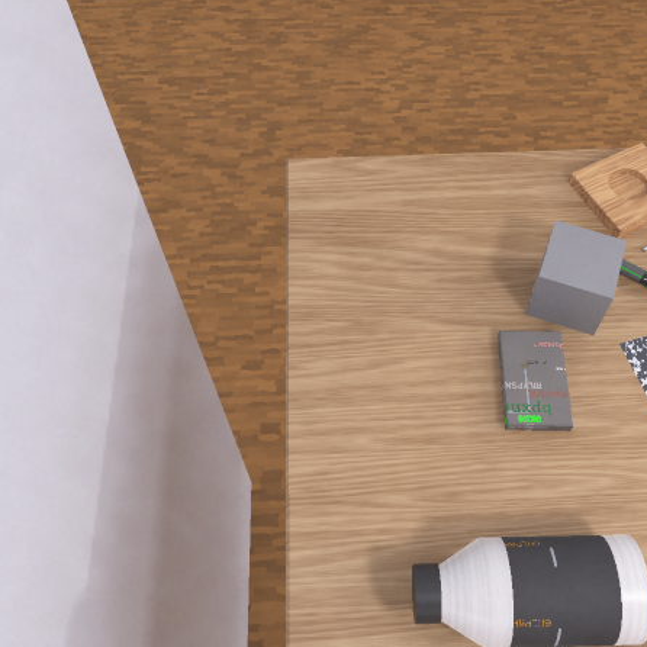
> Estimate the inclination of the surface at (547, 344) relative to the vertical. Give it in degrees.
90
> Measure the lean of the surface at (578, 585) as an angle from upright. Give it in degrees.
84
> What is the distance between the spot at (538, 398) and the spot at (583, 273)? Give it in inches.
3
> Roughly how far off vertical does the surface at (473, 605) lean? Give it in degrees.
49
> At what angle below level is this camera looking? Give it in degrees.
60
